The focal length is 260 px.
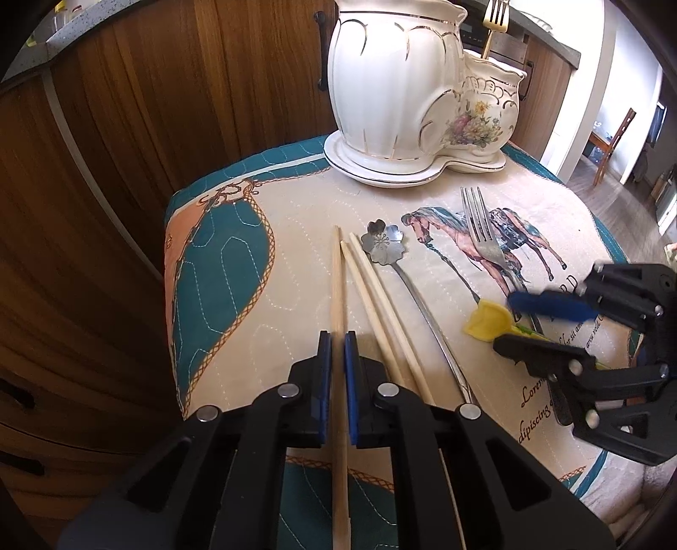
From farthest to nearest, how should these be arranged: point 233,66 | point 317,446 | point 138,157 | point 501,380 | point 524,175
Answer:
point 138,157 > point 233,66 > point 524,175 > point 501,380 > point 317,446

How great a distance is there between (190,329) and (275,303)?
5.2 centimetres

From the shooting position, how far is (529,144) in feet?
2.330

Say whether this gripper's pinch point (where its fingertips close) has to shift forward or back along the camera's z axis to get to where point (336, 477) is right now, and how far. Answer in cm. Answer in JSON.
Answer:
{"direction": "back", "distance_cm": 4.2}

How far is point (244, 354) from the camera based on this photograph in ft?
0.400

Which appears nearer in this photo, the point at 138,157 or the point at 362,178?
the point at 362,178

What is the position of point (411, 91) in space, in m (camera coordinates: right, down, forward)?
(0.042, -0.104, 0.114)

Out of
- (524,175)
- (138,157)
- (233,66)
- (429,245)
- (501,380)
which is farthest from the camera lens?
(138,157)

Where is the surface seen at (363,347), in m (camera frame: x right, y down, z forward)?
(0.014, 0.035, 0.125)

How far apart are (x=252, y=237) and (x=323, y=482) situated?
0.480 feet

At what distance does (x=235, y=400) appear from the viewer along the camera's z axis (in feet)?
0.355

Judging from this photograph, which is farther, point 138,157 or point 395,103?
point 138,157

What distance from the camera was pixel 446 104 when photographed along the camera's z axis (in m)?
0.123

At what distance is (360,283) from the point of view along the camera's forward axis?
14.7cm

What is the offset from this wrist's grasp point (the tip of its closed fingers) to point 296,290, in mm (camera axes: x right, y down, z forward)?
(-21, -28, 14)

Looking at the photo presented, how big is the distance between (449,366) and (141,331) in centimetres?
47.2

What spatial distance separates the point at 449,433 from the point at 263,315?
0.106 m

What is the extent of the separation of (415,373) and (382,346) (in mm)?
22

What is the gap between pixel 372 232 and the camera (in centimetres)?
16.0

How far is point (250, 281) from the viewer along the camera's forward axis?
146mm

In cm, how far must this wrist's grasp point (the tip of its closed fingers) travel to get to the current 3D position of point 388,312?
3.3

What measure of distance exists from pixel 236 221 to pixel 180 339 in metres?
0.088

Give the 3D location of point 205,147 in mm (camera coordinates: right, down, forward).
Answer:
(-220, -219, 361)

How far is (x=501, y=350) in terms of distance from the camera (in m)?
0.117

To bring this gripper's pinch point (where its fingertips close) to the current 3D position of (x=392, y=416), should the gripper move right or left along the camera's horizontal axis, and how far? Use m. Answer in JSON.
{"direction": "right", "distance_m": 0.018}

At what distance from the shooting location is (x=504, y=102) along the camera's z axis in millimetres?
132
